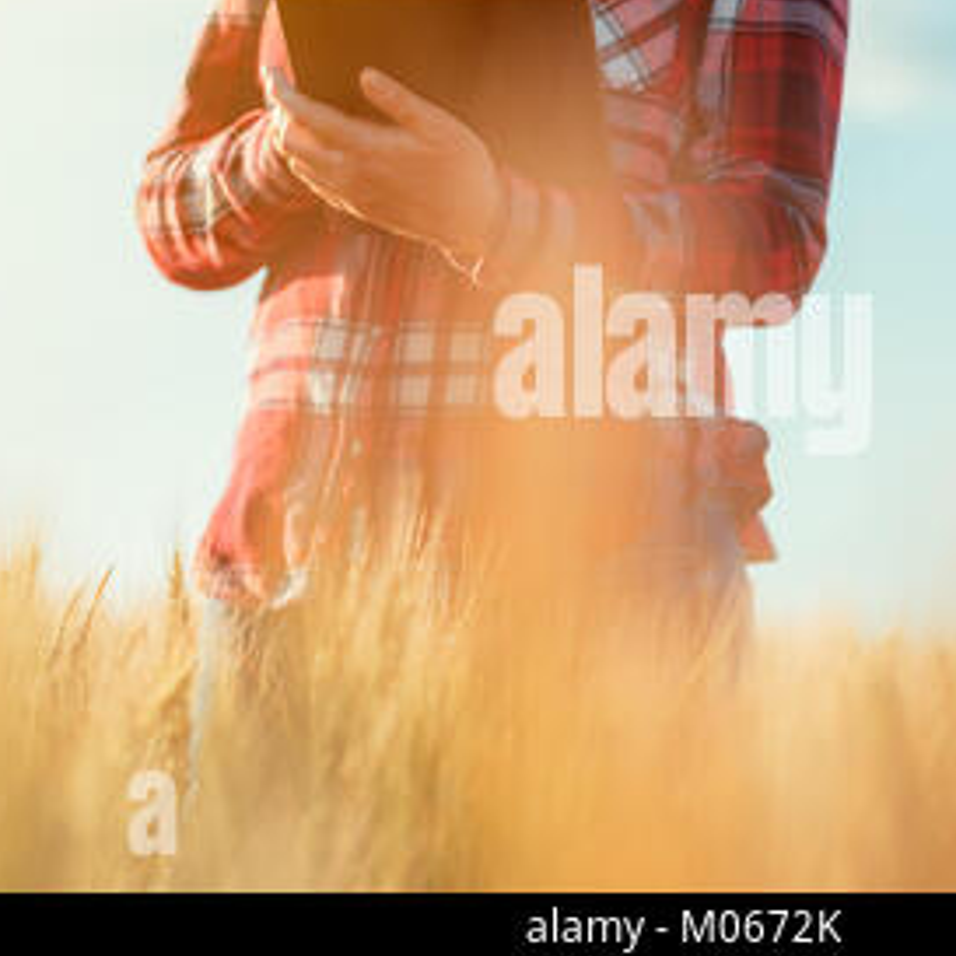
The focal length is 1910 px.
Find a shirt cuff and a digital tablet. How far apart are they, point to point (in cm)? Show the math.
Shirt cuff: pixel (267, 176), depth ≈ 146.9 cm
Digital tablet: pixel (463, 61), depth ≈ 132.7 cm
Difference across the image ≈ 17.9 cm
Depth difference = 146.9 - 132.7 = 14.2 cm
Distance = √(difference across the image² + depth difference²) = √(17.9² + 14.2²) = 22.8 cm
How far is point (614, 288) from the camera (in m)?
1.387
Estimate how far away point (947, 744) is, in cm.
109.5
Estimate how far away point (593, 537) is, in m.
1.421
